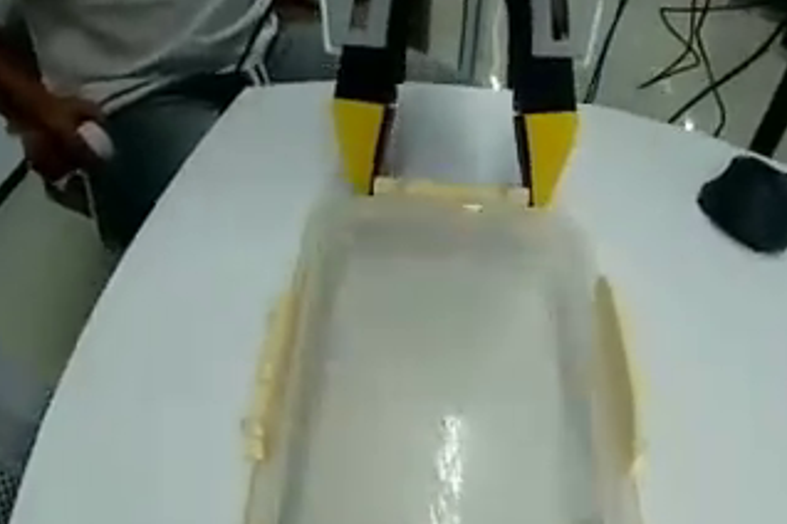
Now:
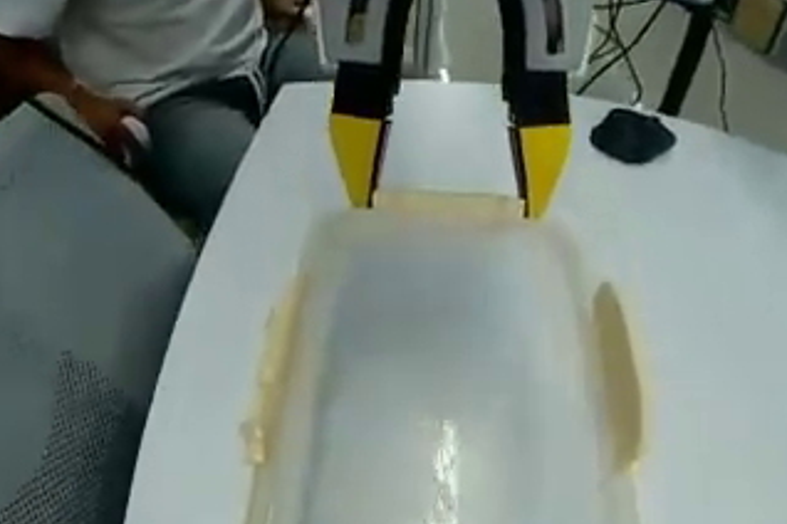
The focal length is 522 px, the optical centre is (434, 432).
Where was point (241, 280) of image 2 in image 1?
[81, 491]
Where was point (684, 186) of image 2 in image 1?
out of view
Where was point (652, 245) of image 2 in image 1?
out of view
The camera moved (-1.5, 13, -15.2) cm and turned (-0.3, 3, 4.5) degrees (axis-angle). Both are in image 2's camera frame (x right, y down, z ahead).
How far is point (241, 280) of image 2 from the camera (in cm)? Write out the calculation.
Match in image 1: (81, 491)
Lens distortion: too large to triangulate
Depth ~ 30.8 cm
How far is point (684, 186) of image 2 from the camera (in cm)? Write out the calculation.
Match in image 1: out of view, so can't triangulate
Depth ~ 40.5 cm
